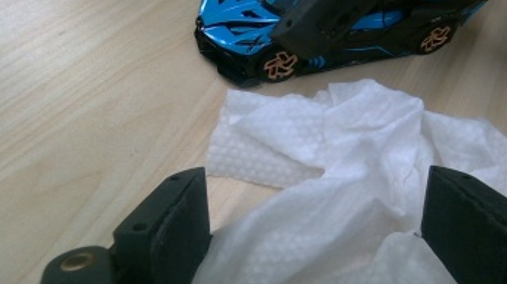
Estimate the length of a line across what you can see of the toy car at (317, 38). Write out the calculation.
Physical size ≈ 13.7 cm
Edge pixels: (195, 38), (451, 38)
Size in pixels = 451 − 195 = 256 px
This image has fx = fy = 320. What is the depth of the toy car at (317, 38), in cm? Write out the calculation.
Depth = focal length × physical size ÷ size in pixels = 320 × 13.7 ÷ 256 = 17.1 cm
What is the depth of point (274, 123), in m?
0.137
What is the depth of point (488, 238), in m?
0.068
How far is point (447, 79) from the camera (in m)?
0.176
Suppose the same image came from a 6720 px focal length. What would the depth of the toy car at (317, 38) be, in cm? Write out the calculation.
Depth = focal length × physical size ÷ size in pixels = 6720 × 13.7 ÷ 256 = 359.6 cm
